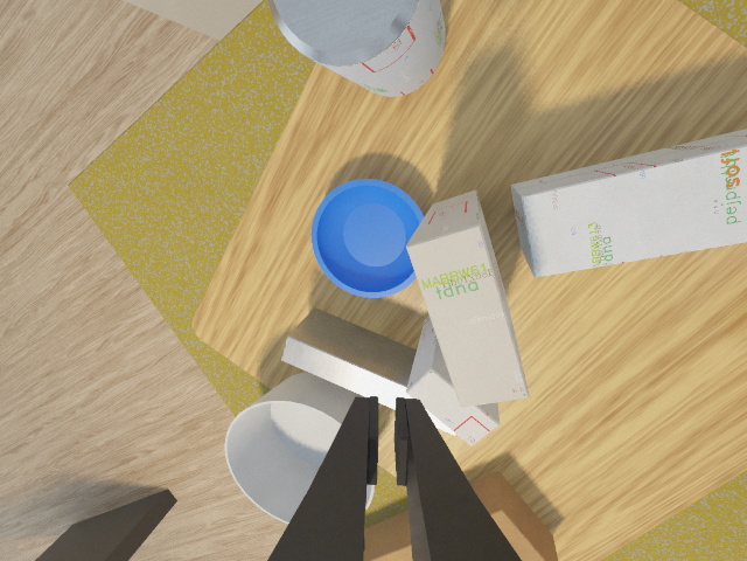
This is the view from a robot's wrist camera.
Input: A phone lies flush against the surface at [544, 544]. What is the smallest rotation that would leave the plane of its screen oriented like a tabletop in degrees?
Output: about 90 degrees
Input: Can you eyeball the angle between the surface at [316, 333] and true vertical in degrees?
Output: about 0 degrees
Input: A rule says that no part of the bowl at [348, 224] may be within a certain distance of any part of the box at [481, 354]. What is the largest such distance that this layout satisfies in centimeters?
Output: about 0.5 cm
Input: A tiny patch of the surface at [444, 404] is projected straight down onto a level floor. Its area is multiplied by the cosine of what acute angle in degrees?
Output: about 0 degrees
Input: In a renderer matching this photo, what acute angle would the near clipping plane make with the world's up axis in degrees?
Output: about 67 degrees
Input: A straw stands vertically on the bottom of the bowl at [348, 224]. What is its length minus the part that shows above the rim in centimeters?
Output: about 1.8 cm
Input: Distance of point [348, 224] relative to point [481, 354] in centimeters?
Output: about 16.2 cm
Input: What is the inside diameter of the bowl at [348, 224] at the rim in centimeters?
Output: about 7.9 cm
